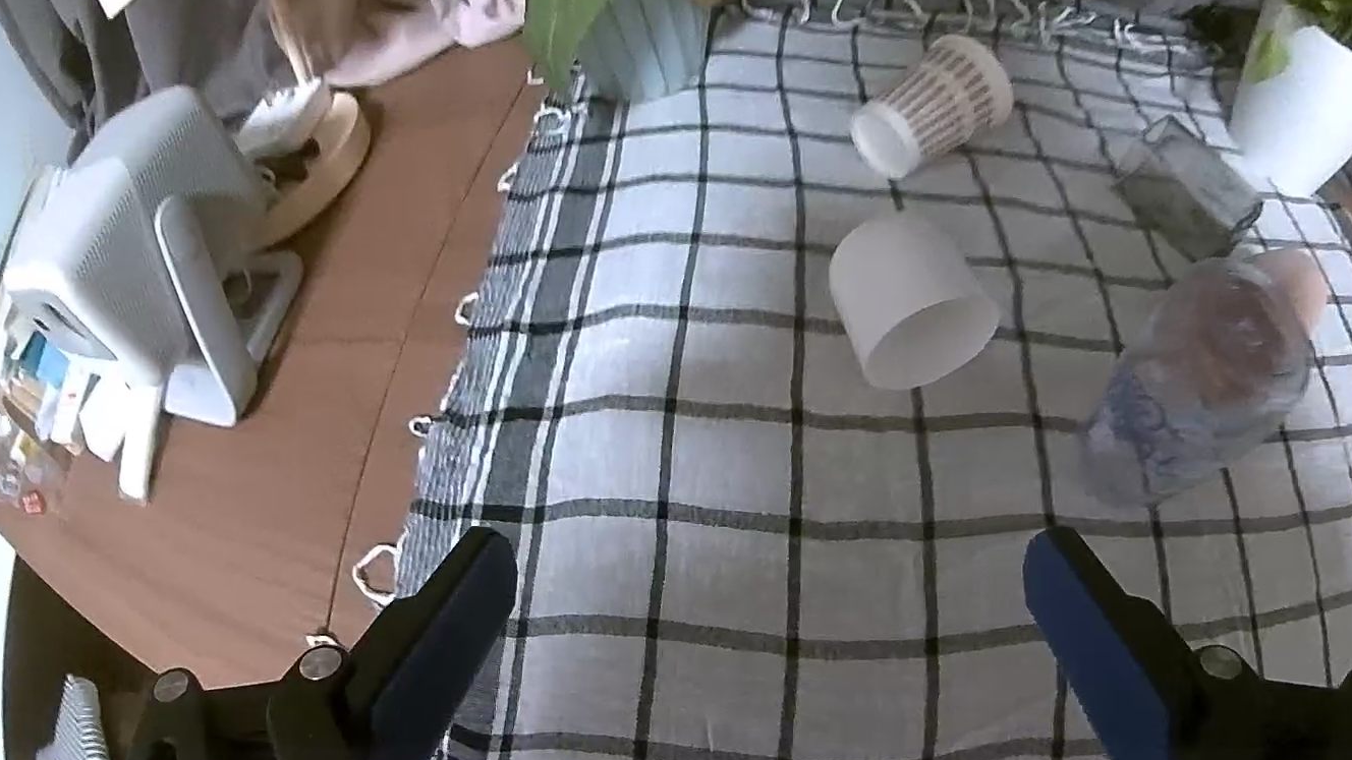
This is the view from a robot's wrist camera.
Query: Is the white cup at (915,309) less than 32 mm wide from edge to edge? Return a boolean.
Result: false
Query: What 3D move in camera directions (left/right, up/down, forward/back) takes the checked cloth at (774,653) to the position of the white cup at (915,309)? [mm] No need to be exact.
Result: 59 mm to the right, 144 mm up and 15 mm forward
